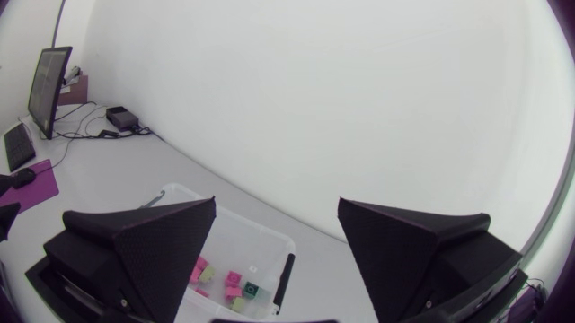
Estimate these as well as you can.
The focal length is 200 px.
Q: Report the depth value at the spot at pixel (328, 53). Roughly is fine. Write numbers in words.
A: Fifty-one centimetres
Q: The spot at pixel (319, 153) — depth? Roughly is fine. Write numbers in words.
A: Sixty centimetres
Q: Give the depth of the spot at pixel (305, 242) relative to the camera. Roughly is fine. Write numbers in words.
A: Fifty-nine centimetres
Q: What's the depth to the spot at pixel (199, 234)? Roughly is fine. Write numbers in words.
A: Eight centimetres
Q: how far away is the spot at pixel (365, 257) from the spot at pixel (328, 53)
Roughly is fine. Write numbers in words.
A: Fifty-five centimetres
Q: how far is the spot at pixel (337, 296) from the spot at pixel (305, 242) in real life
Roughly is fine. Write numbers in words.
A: Twenty centimetres
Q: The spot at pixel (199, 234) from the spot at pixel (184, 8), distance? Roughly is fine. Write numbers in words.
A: Ninety-two centimetres
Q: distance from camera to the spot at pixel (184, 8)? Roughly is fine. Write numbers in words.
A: Sixty-four centimetres
